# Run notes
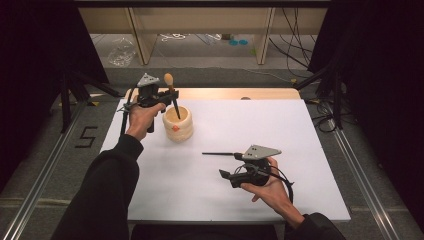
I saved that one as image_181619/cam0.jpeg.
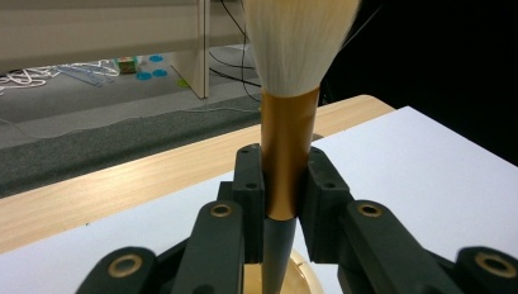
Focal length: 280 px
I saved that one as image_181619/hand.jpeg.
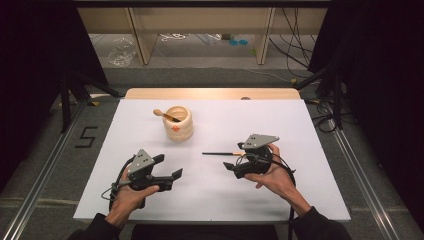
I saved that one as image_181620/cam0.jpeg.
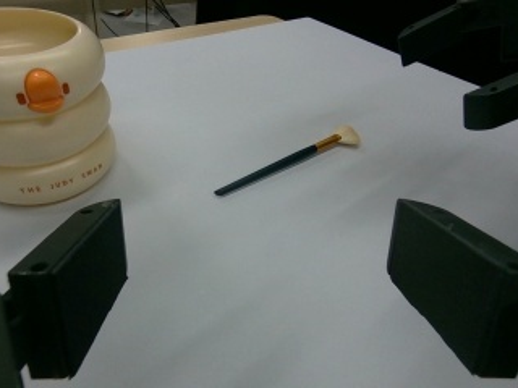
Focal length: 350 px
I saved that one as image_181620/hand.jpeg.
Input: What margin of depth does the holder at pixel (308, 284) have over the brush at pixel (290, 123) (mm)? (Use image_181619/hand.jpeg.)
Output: I'd say 88mm.
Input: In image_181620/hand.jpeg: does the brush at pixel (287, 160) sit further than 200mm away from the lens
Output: Yep.
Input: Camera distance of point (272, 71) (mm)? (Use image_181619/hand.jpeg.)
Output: About 71mm from the camera.
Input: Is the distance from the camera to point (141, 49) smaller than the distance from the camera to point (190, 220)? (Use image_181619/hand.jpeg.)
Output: Nope.
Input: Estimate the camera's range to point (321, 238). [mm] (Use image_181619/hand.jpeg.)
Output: It's 81mm away.
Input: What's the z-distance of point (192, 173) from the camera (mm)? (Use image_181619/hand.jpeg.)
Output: The depth is 388mm.
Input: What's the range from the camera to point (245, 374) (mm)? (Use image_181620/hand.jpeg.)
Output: About 171mm.
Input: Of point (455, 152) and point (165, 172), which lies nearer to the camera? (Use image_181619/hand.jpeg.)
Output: Point (165, 172) is the nearer one.
